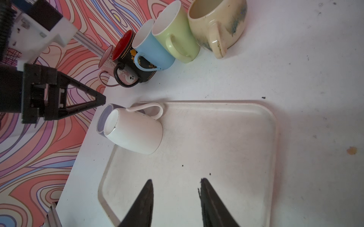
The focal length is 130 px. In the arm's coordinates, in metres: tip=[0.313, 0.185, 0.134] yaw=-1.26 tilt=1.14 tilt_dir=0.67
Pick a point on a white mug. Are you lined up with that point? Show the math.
White mug: at (135, 131)
Where the gripper would land if it went straight down: (225, 190)
Offset right in the image ~ -0.130 m
Offset up in the image ~ 0.094 m
Image right, in the arm's axes = (cos(yaw), sin(yaw)) = (cos(-1.26), sin(-1.26)) = (0.306, -0.952)
Image up, in the arm's axes = (-sin(yaw), cos(yaw)) = (0.952, 0.306)
Move = offset right * image right + offset up * image up = -0.130 * (0.306, -0.952) + 0.094 * (0.952, 0.306) = (0.050, 0.153) m
New position = tip + move = (0.313, 0.185) + (0.050, 0.153) = (0.363, 0.338) m
Length of the move = sqrt(0.050**2 + 0.153**2) = 0.161 m
Lined up (within 0.02 m)? 0.161 >= 0.02, so no
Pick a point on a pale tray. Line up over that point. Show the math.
Pale tray: at (273, 138)
Where the gripper would land if it went straight down: (225, 190)
Offset right in the image ~ 0.073 m
Offset up in the image ~ 0.052 m
Image right, in the arm's axes = (cos(yaw), sin(yaw)) = (cos(-1.26), sin(-1.26)) = (0.306, -0.952)
Image up, in the arm's axes = (-sin(yaw), cos(yaw)) = (0.952, 0.306)
Move = offset right * image right + offset up * image up = 0.073 * (0.306, -0.952) + 0.052 * (0.952, 0.306) = (0.072, -0.054) m
New position = tip + move = (0.313, 0.185) + (0.072, -0.054) = (0.385, 0.131) m
Length of the move = sqrt(0.072**2 + (-0.054)**2) = 0.090 m
Lined up already (within 0.02 m)? 0.090 >= 0.02, so no
